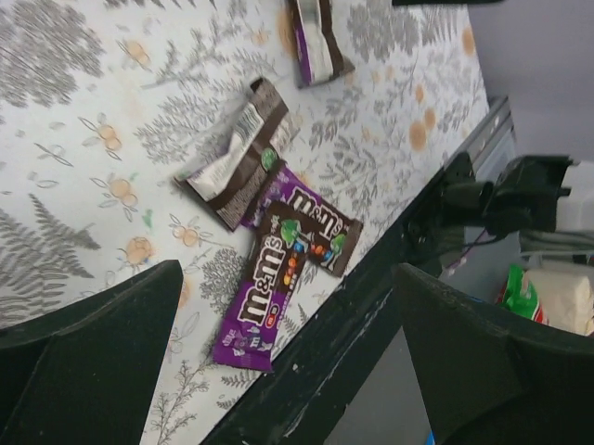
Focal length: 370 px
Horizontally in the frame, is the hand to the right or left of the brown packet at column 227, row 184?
Right.
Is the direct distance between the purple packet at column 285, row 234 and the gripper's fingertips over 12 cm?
Yep.
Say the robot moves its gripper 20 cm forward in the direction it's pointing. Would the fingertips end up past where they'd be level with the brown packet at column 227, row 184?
Yep.
